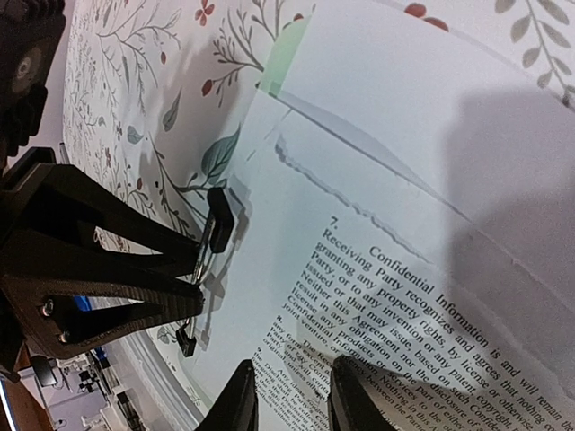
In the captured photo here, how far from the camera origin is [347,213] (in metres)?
0.080

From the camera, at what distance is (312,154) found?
0.084 meters

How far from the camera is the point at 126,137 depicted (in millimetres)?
190

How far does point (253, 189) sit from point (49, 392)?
14.879 ft

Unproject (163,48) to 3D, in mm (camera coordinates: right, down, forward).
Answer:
(-67, -88, 137)

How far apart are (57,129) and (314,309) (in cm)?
64.6

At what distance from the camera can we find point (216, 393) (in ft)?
0.548

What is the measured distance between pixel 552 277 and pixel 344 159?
0.058 m

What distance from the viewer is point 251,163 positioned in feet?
0.330

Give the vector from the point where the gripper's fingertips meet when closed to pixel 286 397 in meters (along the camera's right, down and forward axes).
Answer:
(-0.002, 0.026, 0.022)

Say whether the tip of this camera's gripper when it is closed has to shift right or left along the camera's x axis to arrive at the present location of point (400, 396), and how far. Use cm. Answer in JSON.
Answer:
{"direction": "right", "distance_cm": 3.3}

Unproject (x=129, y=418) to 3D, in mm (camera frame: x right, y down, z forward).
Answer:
(-462, 595, 670)

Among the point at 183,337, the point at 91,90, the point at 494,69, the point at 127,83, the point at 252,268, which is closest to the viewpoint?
the point at 494,69

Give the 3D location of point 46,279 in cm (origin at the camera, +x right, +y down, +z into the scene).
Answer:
(-7.9, 2.1, 7.6)

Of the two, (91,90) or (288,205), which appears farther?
(91,90)

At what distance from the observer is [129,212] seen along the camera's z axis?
11.8 centimetres

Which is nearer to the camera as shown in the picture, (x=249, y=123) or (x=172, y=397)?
(x=249, y=123)

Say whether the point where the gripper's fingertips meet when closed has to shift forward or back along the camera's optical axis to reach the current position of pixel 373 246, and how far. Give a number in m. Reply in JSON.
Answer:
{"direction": "back", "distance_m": 0.017}

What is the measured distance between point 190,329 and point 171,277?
0.159 ft

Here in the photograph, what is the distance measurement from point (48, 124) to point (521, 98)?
0.685 m

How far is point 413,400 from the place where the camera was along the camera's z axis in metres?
0.075

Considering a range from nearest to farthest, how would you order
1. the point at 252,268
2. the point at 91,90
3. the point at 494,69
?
1. the point at 494,69
2. the point at 252,268
3. the point at 91,90

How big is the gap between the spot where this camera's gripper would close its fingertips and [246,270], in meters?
0.041

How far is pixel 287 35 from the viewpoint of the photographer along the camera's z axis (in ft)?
0.272

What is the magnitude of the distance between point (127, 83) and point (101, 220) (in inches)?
4.64

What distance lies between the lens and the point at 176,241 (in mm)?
124

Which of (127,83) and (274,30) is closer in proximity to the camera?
(274,30)
